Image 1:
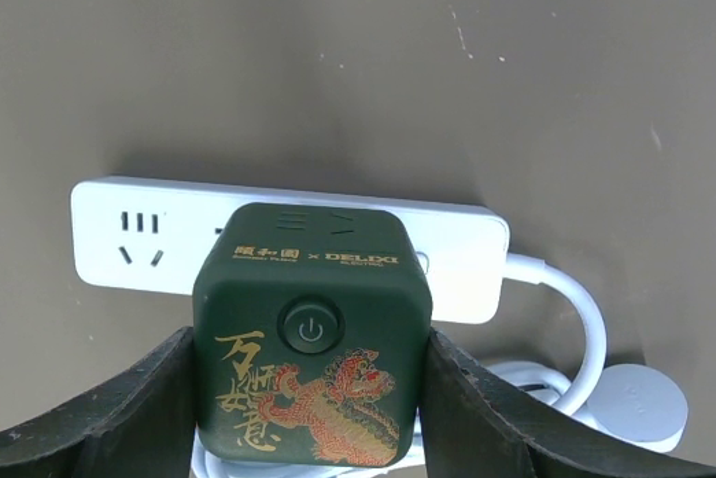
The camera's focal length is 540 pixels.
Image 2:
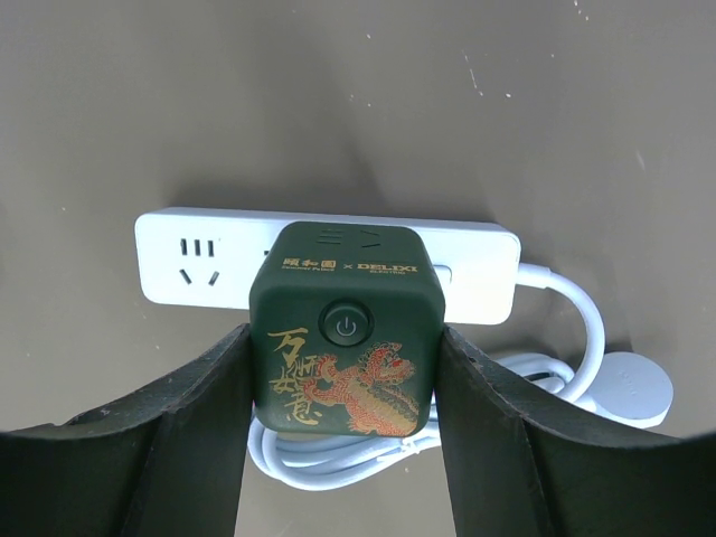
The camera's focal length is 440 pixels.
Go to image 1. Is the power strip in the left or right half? left
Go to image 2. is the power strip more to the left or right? left
